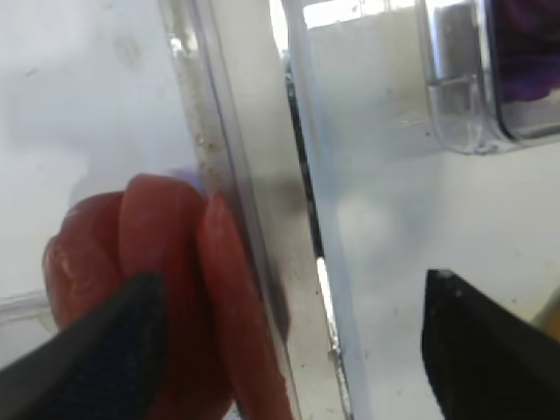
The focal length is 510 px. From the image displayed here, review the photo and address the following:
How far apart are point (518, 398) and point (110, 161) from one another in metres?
0.15

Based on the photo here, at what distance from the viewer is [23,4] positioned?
16.6cm

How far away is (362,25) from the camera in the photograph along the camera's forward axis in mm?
167

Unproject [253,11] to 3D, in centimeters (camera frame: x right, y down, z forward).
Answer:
(-0.9, -6.6, 16.6)

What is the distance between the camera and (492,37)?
0.394 feet

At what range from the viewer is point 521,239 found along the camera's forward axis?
0.605 ft

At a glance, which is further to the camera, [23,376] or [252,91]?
[252,91]

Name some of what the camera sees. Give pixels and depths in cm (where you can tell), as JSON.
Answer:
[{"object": "tomato slices", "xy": [193, 364], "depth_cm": 13.8}, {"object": "clear box", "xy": [457, 59]}]

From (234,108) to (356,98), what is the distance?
0.04m

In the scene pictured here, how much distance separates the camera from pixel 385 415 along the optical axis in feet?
0.66

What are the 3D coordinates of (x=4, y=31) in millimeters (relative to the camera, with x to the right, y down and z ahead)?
(-90, -59, 168)

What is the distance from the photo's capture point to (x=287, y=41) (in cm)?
16.8

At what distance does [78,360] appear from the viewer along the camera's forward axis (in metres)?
0.08

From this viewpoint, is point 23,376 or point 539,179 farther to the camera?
point 539,179

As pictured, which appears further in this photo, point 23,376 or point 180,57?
point 180,57

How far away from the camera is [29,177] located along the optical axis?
0.18 meters

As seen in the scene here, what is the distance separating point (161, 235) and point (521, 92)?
0.12 metres

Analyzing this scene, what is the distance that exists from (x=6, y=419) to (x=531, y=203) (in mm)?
173
